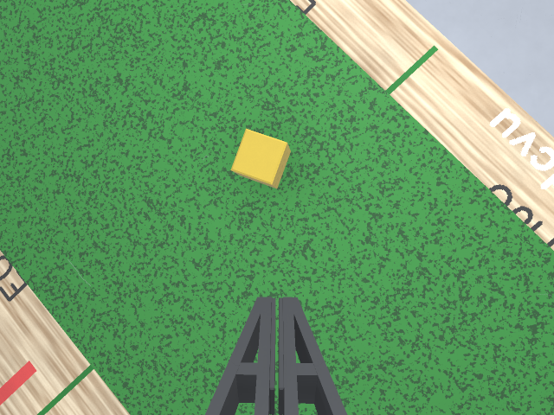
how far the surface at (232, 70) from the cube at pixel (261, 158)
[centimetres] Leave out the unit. 8.5
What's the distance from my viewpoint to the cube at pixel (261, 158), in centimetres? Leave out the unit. 21.1
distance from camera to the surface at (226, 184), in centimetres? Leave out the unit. 24.4
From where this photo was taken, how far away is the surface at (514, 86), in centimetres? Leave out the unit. 105.2
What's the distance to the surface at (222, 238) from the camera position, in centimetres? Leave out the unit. 24.3
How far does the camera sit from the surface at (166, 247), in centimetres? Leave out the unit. 24.8
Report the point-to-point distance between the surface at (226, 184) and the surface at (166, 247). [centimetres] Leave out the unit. 6.7
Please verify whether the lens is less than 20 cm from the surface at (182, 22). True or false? False
